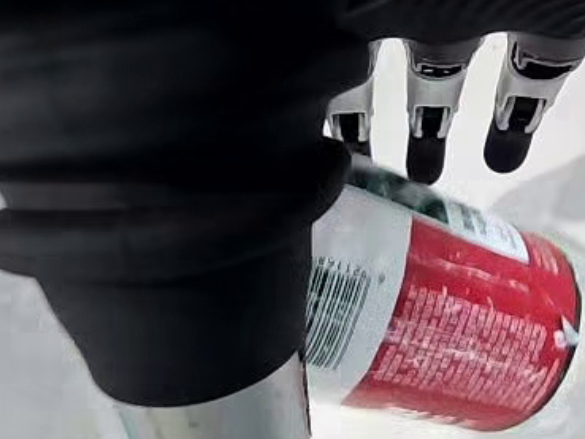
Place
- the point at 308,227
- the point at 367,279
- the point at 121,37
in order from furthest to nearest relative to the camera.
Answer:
the point at 367,279 > the point at 308,227 > the point at 121,37

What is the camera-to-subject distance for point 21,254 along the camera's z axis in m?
0.062

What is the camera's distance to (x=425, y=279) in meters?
0.109

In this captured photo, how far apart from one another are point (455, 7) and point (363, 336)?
0.222 feet

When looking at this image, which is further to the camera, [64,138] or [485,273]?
[485,273]

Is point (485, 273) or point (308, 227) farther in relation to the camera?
point (485, 273)

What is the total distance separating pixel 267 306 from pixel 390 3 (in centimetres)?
5.3

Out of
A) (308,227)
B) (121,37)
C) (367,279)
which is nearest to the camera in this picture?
(121,37)

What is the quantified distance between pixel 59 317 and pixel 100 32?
36mm

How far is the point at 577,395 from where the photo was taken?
0.121m

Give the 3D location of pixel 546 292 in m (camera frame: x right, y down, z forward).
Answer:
(0.066, 0.019, 0.116)

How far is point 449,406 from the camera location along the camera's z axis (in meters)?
0.111

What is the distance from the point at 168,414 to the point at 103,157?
0.034 metres

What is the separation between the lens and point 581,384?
0.393ft

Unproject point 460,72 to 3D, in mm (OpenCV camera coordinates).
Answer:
(48, -42, 137)

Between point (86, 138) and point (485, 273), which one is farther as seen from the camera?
point (485, 273)

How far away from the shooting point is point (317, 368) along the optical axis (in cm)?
10.1

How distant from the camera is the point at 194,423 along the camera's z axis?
0.064m

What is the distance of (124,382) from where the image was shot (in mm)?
64

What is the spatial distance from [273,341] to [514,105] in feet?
0.352

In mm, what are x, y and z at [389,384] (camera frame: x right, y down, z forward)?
(22, 38, 106)

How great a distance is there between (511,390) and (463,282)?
3.6cm

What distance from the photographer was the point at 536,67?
0.398ft
